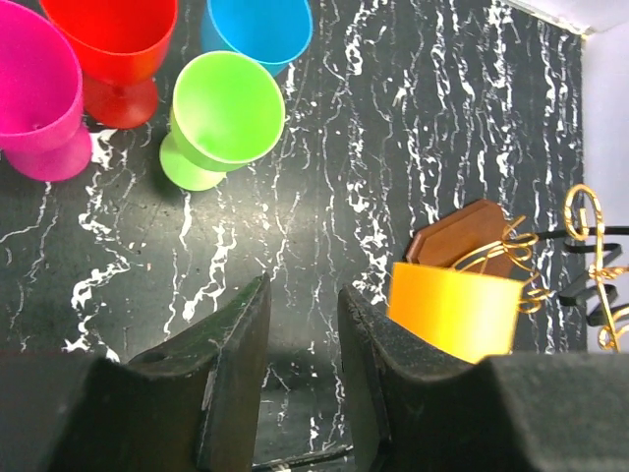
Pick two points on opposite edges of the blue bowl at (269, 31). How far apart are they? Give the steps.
Actual size ≈ 8.9 cm
Edges: (201, 37), (311, 37)
Apparent size = 311 - 201 = 110 px
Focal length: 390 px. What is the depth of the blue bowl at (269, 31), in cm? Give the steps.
Distance from the camera = focal length · actual size / apparent size = 390 · 8.9 / 110 = 31.6 cm
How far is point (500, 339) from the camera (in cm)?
22.6
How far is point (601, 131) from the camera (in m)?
0.76
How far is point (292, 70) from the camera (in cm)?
48.8
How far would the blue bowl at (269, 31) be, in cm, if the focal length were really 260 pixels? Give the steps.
Distance from the camera = focal length · actual size / apparent size = 260 · 8.9 / 110 = 21.0 cm
